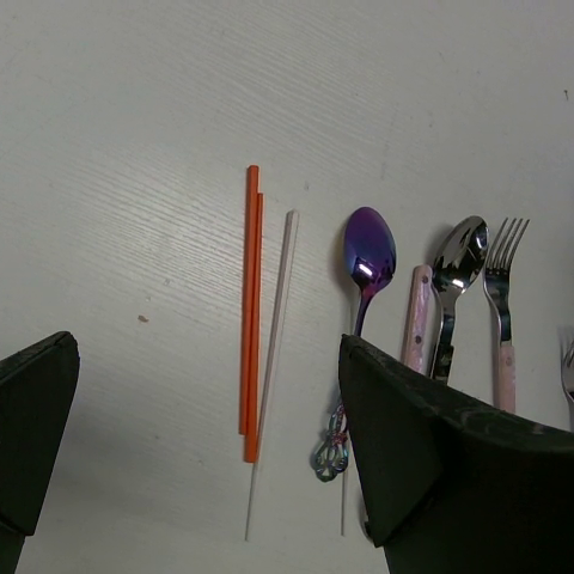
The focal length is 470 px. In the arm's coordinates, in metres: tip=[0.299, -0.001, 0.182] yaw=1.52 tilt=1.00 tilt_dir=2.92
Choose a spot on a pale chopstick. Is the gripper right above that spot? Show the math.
Pale chopstick: pixel (292, 220)
Where the gripper would land: (151, 340)
Gap right in the picture ≈ 0.098 m
Gap up in the picture ≈ 0.086 m
Picture right, in the arm's axes = (cos(yaw), sin(yaw)) = (cos(1.52), sin(1.52)) = (0.051, 0.999)
Picture up, in the arm's axes = (-sin(yaw), cos(yaw)) = (-0.999, 0.051)
Move = gap right × picture right + gap up × picture up = 0.098 × (0.051, 0.999) + 0.086 × (-0.999, 0.051) = (-0.081, 0.102) m
Goal = tip + move = (0.299, -0.001) + (-0.081, 0.102) = (0.218, 0.101) m
Distance to move = √((-0.081)² + 0.102²) = 0.130 m
Lined up (within 0.02 m)? 0.130 ≥ 0.02, so no
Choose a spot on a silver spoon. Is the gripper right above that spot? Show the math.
Silver spoon: pixel (462, 256)
Where the gripper would land: (151, 340)
Gap right in the picture ≈ 0.223 m
Gap up in the picture ≈ 0.061 m
Picture right, in the arm's axes = (cos(yaw), sin(yaw)) = (cos(1.52), sin(1.52)) = (0.051, 0.999)
Picture up, in the arm's axes = (-sin(yaw), cos(yaw)) = (-0.999, 0.051)
Move = gap right × picture right + gap up × picture up = 0.223 × (0.051, 0.999) + 0.061 × (-0.999, 0.051) = (-0.050, 0.226) m
Goal = tip + move = (0.299, -0.001) + (-0.050, 0.226) = (0.249, 0.225) m
Distance to move = √((-0.050)² + 0.226²) = 0.231 m
Lined up (within 0.02 m)? 0.231 ≥ 0.02, so no
